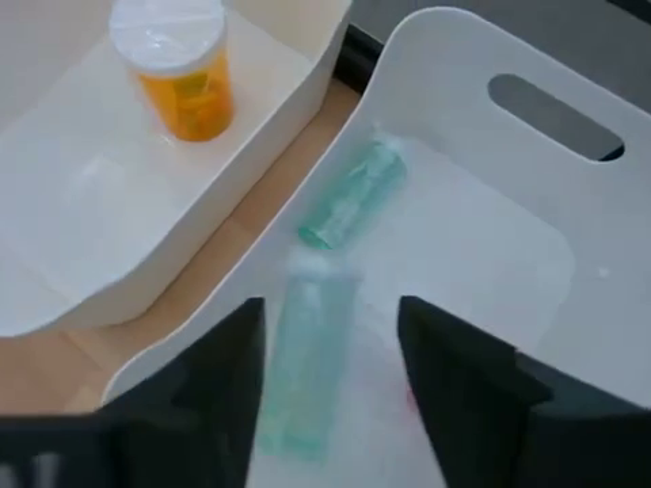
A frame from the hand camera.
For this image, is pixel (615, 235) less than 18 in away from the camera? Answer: Yes
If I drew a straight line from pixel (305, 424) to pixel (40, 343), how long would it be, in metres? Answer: 0.131 m
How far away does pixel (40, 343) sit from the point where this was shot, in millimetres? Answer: 197 mm
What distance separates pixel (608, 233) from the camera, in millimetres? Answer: 212 mm
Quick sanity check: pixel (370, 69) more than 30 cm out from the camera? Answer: No
